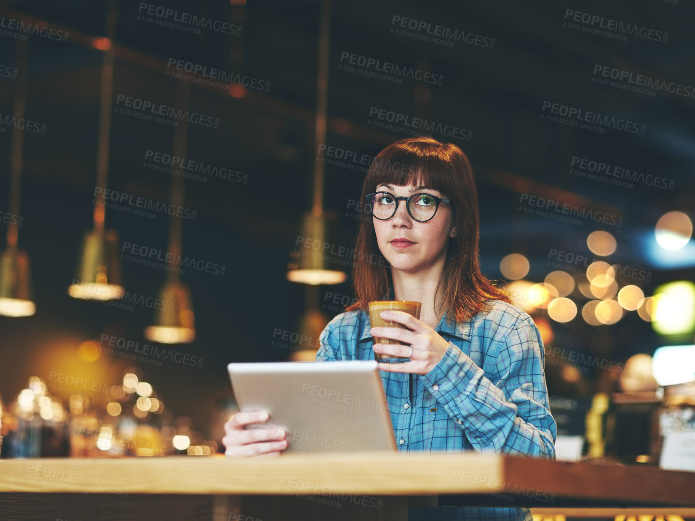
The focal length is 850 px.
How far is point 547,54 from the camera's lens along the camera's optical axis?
6300mm

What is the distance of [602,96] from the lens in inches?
273

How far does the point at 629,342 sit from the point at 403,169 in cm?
1253

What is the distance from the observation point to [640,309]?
12123 millimetres

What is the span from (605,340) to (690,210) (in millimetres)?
4843

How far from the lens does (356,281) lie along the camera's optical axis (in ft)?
7.82

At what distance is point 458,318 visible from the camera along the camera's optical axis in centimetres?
211

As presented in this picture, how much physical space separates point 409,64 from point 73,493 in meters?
5.11

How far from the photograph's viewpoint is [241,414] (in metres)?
1.70

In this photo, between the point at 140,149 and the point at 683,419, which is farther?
the point at 140,149

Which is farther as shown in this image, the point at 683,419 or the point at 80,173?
the point at 80,173

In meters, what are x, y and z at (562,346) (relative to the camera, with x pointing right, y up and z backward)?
(3.44, -1.37, -13.51)

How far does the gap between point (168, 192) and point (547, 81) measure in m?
4.02

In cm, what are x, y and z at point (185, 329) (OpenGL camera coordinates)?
(-120, -52, -631)

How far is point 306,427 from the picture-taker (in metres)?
1.67

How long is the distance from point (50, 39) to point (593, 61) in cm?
395

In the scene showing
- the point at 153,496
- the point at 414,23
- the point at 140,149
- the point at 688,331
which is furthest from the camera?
the point at 688,331

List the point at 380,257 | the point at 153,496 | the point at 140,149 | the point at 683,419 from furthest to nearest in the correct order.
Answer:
1. the point at 140,149
2. the point at 683,419
3. the point at 380,257
4. the point at 153,496

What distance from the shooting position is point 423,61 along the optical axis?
6.43 metres

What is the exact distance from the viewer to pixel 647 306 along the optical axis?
11904 mm

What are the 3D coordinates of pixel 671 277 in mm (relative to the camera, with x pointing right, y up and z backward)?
(4684, -251, -12232)

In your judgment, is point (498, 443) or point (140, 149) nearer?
point (498, 443)

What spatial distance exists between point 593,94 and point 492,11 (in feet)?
5.46
